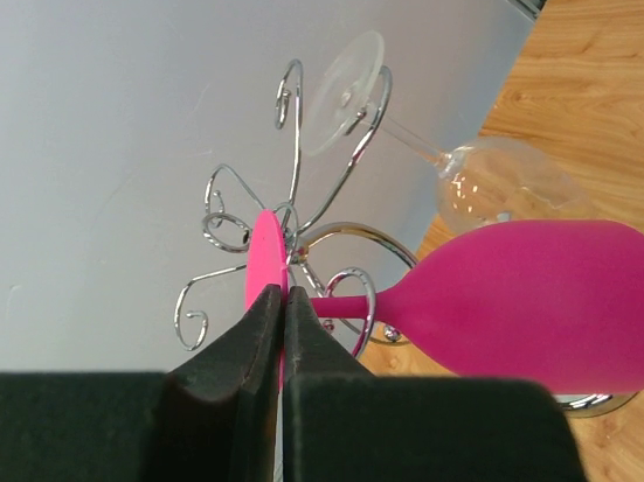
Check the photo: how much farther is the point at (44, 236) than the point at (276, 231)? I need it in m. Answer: 0.354
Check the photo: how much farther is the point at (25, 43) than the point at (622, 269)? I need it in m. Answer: 0.264
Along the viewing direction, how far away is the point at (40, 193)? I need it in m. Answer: 0.493
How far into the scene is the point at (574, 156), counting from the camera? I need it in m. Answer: 0.494
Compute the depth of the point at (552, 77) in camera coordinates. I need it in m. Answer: 0.546
